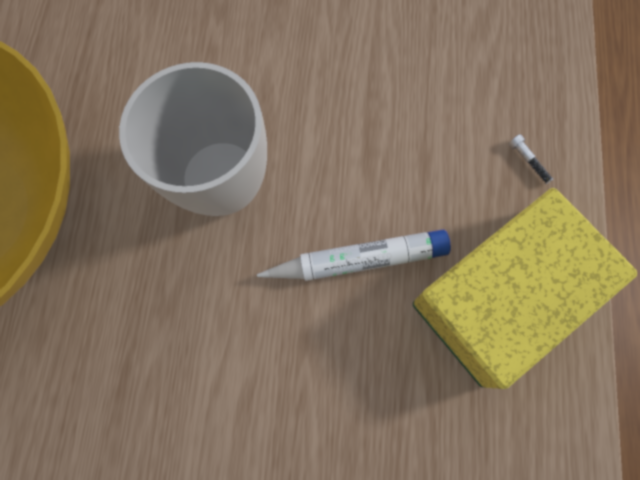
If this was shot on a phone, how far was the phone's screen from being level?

15 degrees

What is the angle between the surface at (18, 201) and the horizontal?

0 degrees

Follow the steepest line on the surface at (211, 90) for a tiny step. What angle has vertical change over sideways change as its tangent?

86 degrees

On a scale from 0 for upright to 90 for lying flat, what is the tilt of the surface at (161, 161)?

11 degrees

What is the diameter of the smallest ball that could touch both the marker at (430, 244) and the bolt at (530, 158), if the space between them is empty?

0.07 metres

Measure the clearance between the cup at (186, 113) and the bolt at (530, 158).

0.15 metres

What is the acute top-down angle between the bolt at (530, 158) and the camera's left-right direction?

57 degrees

